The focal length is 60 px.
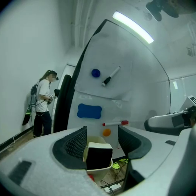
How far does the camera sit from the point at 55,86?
1.921 m

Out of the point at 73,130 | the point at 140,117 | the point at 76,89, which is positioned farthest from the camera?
the point at 140,117

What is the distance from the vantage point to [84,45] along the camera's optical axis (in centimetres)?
202.8

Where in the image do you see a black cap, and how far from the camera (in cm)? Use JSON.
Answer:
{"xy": [108, 79], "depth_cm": 18.8}

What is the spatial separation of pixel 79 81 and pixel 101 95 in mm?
79

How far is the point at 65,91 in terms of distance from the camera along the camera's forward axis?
151 millimetres

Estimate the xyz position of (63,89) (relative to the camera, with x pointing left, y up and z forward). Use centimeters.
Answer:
(9.6, 2.3, 14.8)

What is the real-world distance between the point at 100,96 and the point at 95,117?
2.63 inches

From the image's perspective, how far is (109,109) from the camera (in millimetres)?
194

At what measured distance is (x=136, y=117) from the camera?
0.766ft

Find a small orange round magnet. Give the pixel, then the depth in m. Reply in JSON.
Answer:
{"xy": [107, 132], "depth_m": 0.183}

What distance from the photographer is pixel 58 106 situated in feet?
0.467

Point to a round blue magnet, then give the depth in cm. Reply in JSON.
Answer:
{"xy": [95, 73], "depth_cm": 17.9}

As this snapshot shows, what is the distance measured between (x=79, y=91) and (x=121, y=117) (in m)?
0.177

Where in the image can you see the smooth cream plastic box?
(102,170)

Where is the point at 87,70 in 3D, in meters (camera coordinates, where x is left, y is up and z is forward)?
(0.035, 0.091, 0.175)

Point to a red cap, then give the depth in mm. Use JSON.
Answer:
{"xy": [125, 123], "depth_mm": 203}

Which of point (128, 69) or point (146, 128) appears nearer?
point (146, 128)

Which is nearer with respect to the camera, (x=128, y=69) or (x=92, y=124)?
(x=92, y=124)

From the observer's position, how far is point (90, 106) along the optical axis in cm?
16.7

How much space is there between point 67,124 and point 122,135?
0.501 ft

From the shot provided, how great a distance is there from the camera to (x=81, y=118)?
16.7cm
